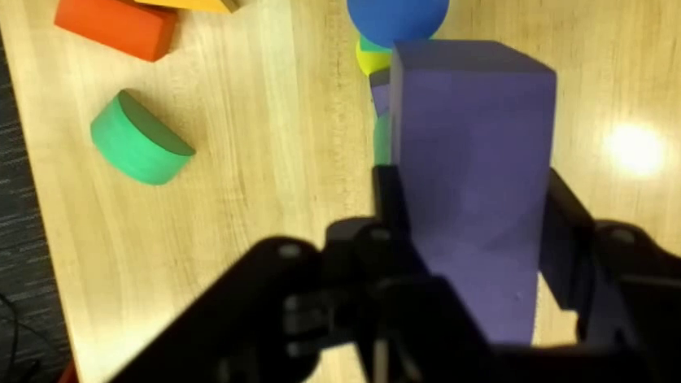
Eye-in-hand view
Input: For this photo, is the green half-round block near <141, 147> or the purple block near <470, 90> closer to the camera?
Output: Between the green half-round block near <141, 147> and the purple block near <470, 90>, the one that comes first in depth is the purple block.
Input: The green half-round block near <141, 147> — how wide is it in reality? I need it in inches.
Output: From the image, the width of the green half-round block near <141, 147> is estimated at 2.0 inches.
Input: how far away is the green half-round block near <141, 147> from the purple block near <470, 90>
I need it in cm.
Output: The estimated distance from the green half-round block near <141, 147> to the purple block near <470, 90> is 37.5 centimetres.
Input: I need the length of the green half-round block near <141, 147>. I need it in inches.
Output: The estimated length of the green half-round block near <141, 147> is 3.0 inches.
